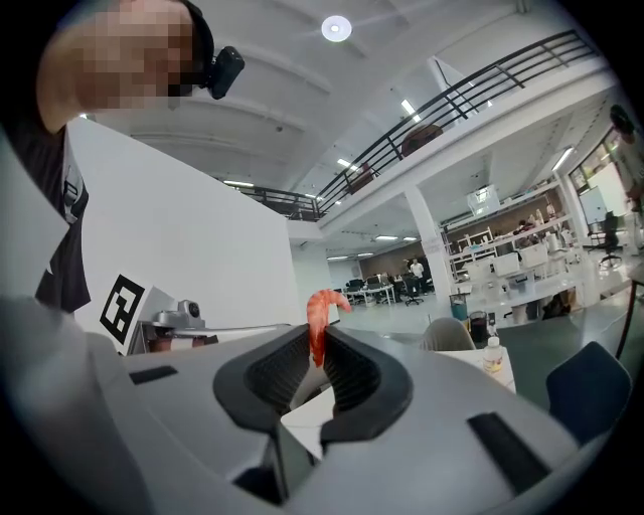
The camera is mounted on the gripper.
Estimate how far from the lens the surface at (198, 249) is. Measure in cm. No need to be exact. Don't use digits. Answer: Ninety-three centimetres
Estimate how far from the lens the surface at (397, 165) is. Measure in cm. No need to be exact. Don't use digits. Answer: Two hundred seventeen centimetres
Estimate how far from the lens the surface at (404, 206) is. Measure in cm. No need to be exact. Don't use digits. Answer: Three hundred fifteen centimetres
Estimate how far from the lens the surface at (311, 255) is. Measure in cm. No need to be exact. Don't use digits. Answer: Five hundred thirty centimetres
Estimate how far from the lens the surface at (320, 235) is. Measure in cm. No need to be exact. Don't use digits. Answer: Four hundred three centimetres
